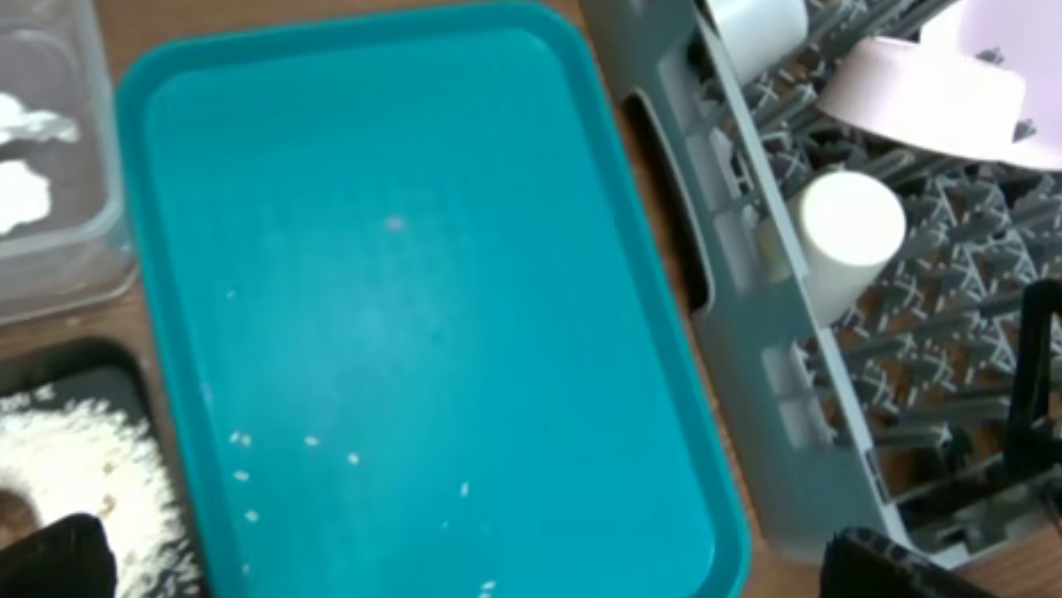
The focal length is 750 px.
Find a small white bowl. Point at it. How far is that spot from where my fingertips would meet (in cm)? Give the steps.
Where the fingertips would meet: at (462, 556), depth ~ 9.5 cm
Small white bowl: at (932, 99), depth ~ 43.5 cm
Ahead = object depth - fingertip depth = 43.5 - 9.5 = 34.0 cm
Right of the fingertips ~ 27.5 cm
Down from the fingertips ~ -14.9 cm
Straight-line distance = sqrt(ahead**2 + right**2 + down**2) = sqrt(34.0**2 + 27.5**2 + (-14.9)**2) = 46.2 cm
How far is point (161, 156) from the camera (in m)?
0.43
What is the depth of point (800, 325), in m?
0.40
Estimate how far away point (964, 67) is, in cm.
43.5
